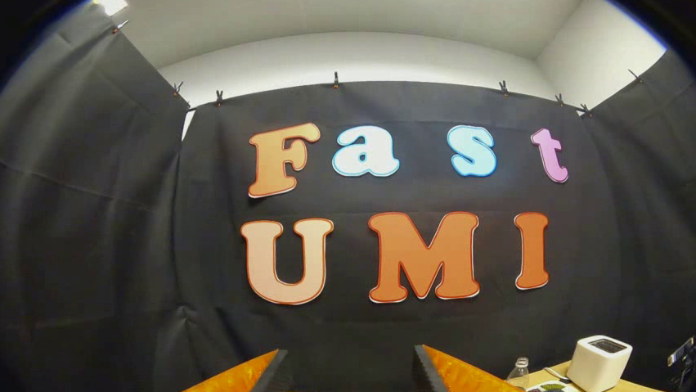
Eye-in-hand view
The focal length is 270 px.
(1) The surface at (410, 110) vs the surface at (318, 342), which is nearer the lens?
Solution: In this photo, of the surface at (410, 110) and the surface at (318, 342), the one closer to the camera is the surface at (318, 342).
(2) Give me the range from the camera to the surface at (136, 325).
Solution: The z-distance from the camera to the surface at (136, 325) is 479 mm.
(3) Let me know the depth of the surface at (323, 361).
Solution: In this image, the depth of the surface at (323, 361) is roughly 649 mm.
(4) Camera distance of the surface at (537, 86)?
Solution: Seen from the camera, the surface at (537, 86) lies at a depth of 1447 mm.
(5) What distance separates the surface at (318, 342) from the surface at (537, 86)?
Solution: From the surface at (318, 342) to the surface at (537, 86) it is 2295 mm.
